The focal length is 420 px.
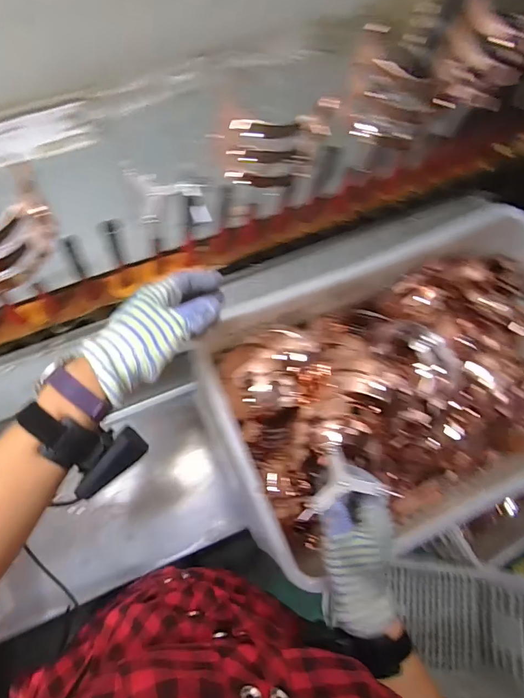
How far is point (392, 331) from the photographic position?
0.586 metres

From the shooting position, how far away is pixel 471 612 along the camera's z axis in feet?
4.273

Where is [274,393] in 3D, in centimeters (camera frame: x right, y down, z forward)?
(1.4, 6.0, 53.6)

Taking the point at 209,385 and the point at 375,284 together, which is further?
the point at 375,284

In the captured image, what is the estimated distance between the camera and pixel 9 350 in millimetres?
597

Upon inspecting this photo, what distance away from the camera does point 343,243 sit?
0.765 metres

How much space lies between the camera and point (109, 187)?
746mm

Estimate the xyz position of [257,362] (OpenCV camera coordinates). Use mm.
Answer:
(-8, 21, 568)

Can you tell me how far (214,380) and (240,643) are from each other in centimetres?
28.5

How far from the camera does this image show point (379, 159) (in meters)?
0.671

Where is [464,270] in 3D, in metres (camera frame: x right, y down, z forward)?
(0.290, -0.109, 0.660)

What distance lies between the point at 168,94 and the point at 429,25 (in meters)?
0.436

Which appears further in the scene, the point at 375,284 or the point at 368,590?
the point at 375,284

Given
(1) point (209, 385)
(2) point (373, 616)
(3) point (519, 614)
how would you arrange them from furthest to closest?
(3) point (519, 614)
(1) point (209, 385)
(2) point (373, 616)

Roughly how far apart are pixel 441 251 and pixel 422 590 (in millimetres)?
1260

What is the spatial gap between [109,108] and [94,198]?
0.158 metres

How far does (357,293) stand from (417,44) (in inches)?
11.40

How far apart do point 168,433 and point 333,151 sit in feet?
2.353

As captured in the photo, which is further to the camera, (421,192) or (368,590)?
(421,192)

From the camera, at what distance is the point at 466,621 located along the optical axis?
1.303 metres

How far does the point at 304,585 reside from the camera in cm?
44.7

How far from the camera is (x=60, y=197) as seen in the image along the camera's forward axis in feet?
2.360

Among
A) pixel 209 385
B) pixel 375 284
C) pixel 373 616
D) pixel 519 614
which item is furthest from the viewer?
pixel 519 614
